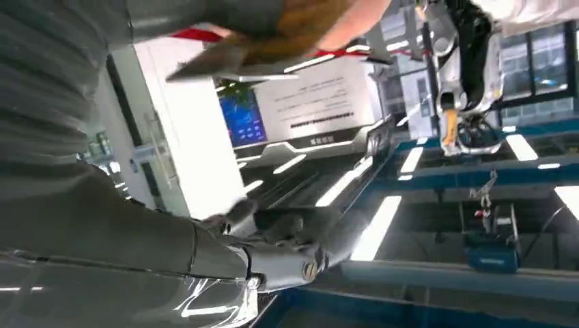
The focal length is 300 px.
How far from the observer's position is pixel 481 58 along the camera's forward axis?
5.139ft

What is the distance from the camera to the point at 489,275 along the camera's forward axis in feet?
6.554

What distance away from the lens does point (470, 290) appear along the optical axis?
207.7cm

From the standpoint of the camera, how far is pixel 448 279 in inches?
83.79

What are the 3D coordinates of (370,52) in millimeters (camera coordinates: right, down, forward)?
(810, -1147, 2965)

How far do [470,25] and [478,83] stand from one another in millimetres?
310

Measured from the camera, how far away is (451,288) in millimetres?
2137

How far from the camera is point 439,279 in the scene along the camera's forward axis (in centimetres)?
215.9

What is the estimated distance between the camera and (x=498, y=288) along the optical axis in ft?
6.549

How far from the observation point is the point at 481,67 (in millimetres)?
1567

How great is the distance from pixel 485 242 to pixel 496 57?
114.7 centimetres

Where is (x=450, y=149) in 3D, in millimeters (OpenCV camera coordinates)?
(978, -98, 1785)

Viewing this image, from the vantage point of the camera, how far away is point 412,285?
226.8cm

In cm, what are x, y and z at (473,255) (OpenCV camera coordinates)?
(122.4, 59.4, 195.3)

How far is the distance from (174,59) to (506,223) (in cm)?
312.0
